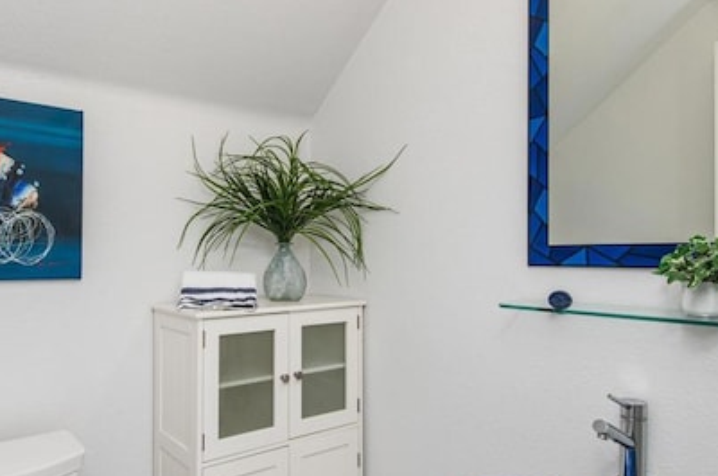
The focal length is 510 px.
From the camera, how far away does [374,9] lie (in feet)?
5.77

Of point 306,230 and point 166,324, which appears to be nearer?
point 166,324

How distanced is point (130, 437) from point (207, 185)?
871 mm

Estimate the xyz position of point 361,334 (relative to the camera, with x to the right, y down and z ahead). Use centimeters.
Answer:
(0, 34, 179)

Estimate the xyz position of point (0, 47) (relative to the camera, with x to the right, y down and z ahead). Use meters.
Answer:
(-0.98, -0.52, 1.29)

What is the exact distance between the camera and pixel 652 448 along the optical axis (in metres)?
1.19

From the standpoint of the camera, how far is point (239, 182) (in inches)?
66.2

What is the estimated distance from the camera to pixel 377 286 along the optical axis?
176cm

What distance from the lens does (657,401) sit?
1.19 m

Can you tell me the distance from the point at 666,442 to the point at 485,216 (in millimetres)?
651

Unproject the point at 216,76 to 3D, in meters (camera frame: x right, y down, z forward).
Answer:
(-0.49, -0.54, 1.69)

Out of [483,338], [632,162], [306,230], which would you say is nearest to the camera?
[632,162]

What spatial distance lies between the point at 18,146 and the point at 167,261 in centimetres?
56

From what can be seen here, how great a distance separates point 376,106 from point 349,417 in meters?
1.06

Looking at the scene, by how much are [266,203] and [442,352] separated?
71 cm

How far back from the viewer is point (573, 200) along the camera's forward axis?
4.34ft

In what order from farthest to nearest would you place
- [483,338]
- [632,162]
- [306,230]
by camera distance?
[306,230]
[483,338]
[632,162]

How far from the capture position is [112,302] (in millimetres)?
1515

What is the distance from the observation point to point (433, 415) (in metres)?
1.59

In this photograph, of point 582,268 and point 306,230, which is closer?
point 582,268

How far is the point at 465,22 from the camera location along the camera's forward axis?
1.54 metres

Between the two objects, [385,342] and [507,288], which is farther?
[385,342]

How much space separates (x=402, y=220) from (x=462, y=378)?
1.67ft
